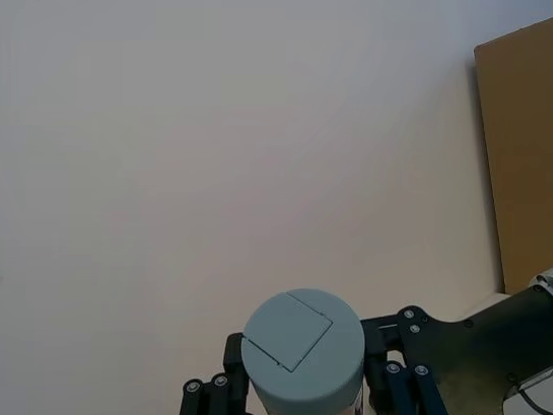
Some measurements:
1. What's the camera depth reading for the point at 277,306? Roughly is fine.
7 inches
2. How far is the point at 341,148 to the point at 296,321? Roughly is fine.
19 inches
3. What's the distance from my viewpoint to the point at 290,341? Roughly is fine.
6 inches
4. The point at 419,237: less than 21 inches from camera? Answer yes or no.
no
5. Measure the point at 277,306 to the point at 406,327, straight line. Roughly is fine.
4 inches
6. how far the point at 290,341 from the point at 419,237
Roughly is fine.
24 inches
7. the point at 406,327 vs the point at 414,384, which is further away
the point at 406,327
